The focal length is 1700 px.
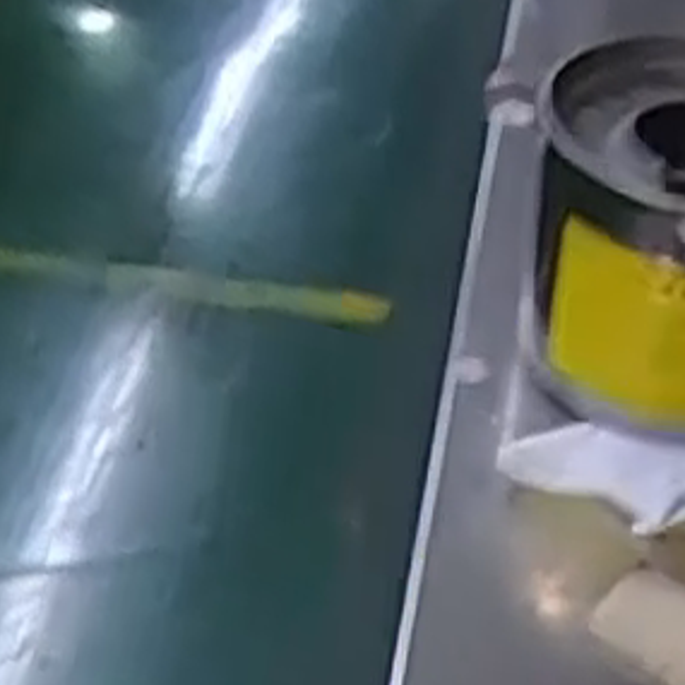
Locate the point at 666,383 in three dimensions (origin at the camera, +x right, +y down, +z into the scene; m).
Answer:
(0.125, 0.016, 0.649)

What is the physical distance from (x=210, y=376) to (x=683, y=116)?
23.3cm

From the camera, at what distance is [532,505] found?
636 millimetres

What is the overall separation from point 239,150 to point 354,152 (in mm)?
67

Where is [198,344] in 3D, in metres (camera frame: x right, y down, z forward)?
(-0.064, 0.001, 0.764)

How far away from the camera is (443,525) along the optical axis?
1.998ft

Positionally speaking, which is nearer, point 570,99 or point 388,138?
point 570,99

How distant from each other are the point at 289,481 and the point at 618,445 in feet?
0.45

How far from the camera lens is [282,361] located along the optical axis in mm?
756

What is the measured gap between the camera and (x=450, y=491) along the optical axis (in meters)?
0.63

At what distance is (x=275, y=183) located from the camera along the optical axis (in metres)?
1.00

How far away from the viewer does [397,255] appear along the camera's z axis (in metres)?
1.05

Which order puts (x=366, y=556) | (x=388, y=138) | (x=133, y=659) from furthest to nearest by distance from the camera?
(x=388, y=138) > (x=366, y=556) > (x=133, y=659)

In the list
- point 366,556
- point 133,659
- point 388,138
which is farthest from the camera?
point 388,138

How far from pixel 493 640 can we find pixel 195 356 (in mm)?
236

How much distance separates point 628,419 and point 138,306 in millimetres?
242

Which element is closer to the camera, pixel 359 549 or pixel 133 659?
pixel 133 659

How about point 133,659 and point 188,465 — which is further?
point 188,465

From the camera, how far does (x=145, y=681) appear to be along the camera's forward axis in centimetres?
59.9

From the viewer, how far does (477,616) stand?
1.903 ft

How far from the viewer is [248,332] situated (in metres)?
0.77

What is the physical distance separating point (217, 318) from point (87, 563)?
15.3cm

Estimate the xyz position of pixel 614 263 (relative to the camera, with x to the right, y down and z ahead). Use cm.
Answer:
(10.1, -2.9, 62.7)
